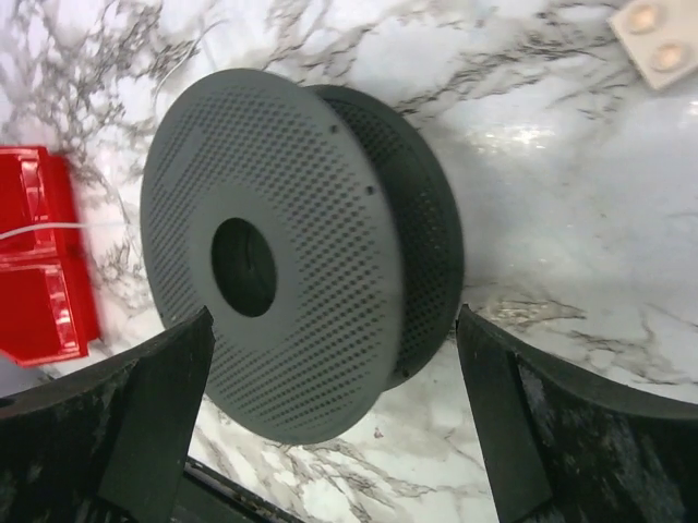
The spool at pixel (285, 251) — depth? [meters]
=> 0.205 metres.
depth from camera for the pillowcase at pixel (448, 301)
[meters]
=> I don't see any pillowcase in this image.
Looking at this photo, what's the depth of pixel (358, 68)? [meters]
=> 0.237 metres.
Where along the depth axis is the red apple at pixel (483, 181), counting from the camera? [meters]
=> I can't tell, because I don't see any red apple.
